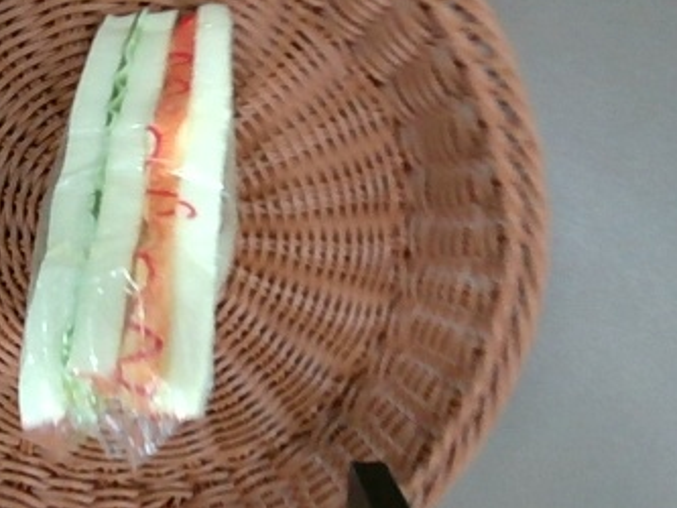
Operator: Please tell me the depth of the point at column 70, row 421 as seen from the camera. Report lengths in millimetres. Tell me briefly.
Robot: I'd say 197 mm.
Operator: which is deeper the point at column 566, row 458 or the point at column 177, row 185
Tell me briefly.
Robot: It's the point at column 566, row 458.
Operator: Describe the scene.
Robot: A sandwich in clear plastic wrap lies in a round, reddish-brown wicker basket. The basket rests on a plain grey surface, and a small dark object pokes in at the bottom edge.
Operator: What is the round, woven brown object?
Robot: A wicker basket
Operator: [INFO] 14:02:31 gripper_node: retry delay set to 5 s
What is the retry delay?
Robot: The retry delay is 5 s.
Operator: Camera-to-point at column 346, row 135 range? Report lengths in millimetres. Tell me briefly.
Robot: It's about 305 mm away.
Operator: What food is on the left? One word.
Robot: Sandwich
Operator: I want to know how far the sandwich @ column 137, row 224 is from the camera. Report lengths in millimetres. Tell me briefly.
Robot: 218 mm from the camera.
